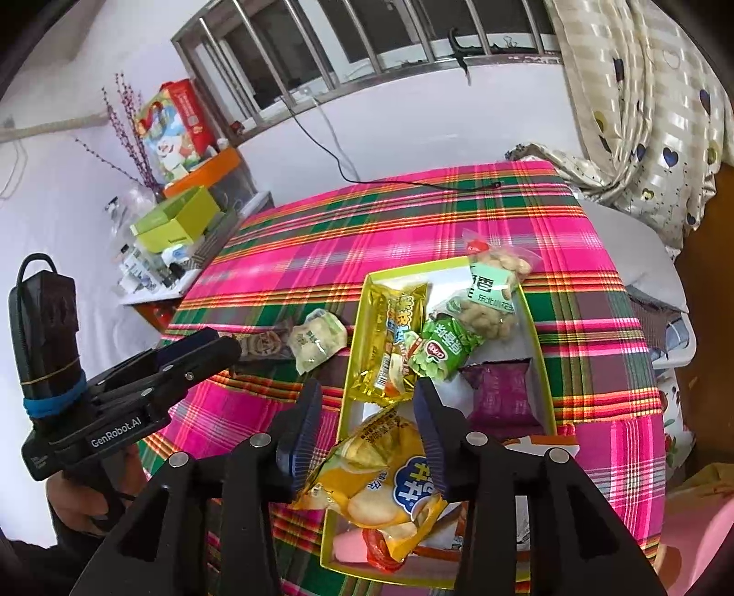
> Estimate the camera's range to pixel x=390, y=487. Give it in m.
0.137
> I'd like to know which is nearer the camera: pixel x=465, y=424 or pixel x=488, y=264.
pixel x=465, y=424
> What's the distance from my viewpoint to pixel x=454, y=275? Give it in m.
0.284
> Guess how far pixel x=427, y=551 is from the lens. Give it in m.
0.127
